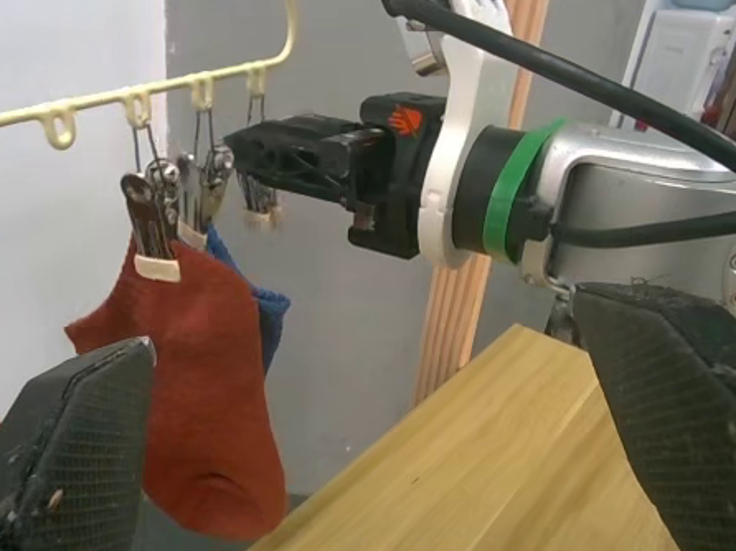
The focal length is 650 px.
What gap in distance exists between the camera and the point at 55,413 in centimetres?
7.3

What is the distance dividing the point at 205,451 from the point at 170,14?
822 millimetres

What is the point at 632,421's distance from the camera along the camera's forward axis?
94 millimetres

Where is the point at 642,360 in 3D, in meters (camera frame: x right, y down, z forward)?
(0.036, 0.011, 0.089)

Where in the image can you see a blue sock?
(263, 310)

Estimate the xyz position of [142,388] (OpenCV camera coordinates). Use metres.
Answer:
(-0.035, 0.018, 0.100)

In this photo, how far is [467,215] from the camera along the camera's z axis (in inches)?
9.05

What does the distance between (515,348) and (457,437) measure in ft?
0.538

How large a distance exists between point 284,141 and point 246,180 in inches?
1.42

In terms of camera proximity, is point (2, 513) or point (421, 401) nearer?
point (2, 513)

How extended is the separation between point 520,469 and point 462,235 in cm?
34.1

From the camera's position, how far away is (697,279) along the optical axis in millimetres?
204

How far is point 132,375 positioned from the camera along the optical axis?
9.7cm

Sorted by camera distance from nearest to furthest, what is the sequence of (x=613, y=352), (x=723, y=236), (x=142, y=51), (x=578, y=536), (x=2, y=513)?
(x=2, y=513), (x=613, y=352), (x=723, y=236), (x=578, y=536), (x=142, y=51)

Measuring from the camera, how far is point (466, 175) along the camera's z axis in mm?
229

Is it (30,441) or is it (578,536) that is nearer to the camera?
(30,441)

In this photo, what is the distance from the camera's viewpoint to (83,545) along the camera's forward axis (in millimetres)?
71

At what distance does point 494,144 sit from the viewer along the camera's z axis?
8.95 inches
